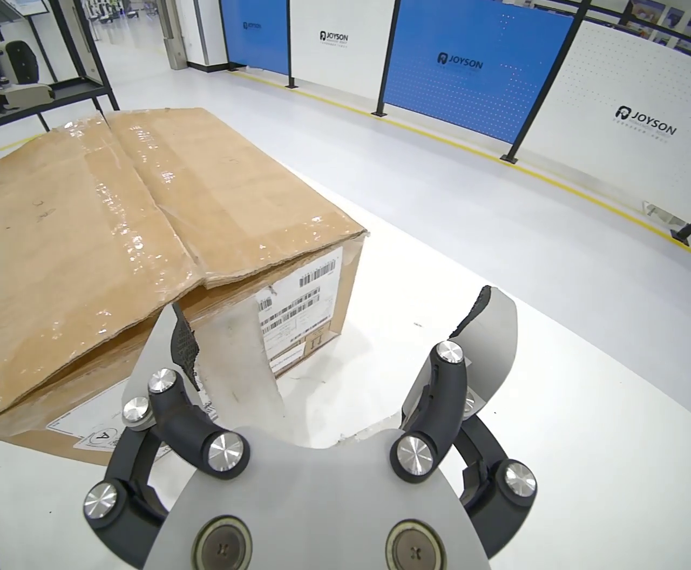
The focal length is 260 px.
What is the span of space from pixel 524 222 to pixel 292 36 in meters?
3.345

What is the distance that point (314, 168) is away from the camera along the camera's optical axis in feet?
6.569

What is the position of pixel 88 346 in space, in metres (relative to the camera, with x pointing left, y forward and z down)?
(0.111, 0.117, 0.032)

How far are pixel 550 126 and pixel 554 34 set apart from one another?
0.646 m

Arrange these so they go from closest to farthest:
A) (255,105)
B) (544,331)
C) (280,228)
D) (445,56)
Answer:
(280,228) → (544,331) → (445,56) → (255,105)

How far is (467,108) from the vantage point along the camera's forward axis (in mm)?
2276

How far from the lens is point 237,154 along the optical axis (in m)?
0.253

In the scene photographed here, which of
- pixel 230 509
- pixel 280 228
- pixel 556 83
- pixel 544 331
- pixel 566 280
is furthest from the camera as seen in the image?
pixel 556 83

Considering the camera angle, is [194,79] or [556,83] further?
[194,79]

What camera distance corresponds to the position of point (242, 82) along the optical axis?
3353 millimetres

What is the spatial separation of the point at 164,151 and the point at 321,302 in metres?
0.206

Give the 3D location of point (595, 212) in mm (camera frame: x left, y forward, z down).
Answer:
(-2039, 1806, -497)

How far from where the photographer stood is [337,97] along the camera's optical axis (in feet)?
10.215

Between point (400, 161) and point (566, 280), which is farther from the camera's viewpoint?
point (400, 161)

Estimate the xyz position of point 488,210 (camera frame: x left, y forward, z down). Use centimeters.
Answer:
(-109.6, 174.4, -46.8)

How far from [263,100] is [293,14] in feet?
3.547

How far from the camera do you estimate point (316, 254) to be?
177 millimetres

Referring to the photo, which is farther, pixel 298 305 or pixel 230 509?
pixel 298 305

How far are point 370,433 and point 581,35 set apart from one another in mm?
2806

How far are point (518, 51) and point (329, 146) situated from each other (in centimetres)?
165.8

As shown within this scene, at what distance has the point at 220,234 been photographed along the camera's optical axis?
173mm

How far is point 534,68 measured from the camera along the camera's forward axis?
1793 mm

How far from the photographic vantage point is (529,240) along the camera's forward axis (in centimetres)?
154.8
